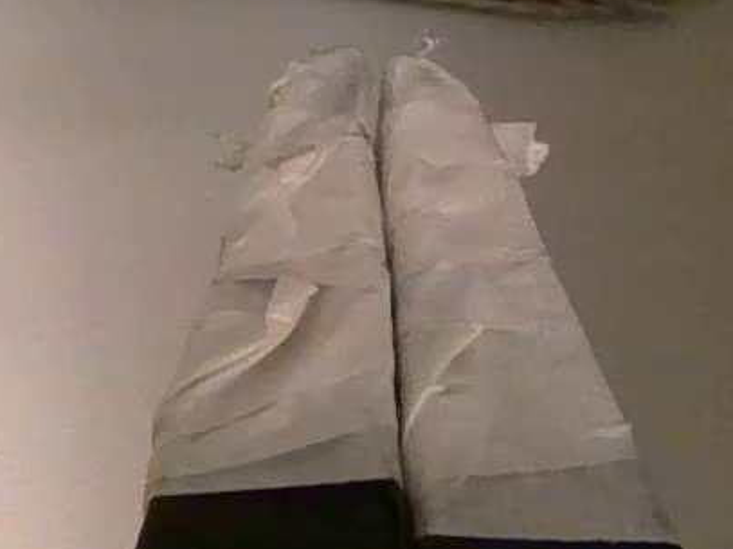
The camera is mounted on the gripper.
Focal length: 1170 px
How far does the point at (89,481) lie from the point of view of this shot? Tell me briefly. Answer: Roughly 40.4 centimetres.
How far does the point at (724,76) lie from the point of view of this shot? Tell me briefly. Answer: Roughly 58.7 centimetres.
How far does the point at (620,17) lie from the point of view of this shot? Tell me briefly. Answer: Roughly 59.4 centimetres.
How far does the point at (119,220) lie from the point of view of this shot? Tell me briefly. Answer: Roughly 46.4 centimetres.
